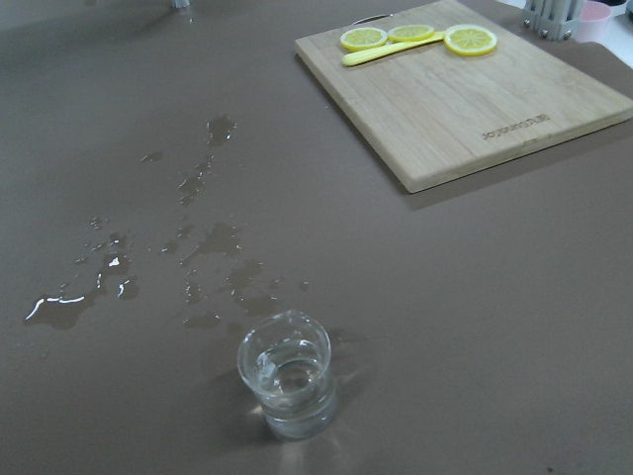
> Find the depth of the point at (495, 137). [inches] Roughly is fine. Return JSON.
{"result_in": 16}
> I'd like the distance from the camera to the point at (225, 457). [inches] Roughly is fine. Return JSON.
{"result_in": 11}
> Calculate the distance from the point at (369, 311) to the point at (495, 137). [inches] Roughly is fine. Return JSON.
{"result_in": 8}
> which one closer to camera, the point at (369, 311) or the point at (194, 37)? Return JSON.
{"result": "point at (369, 311)"}
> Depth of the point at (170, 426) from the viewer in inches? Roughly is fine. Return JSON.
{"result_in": 11}
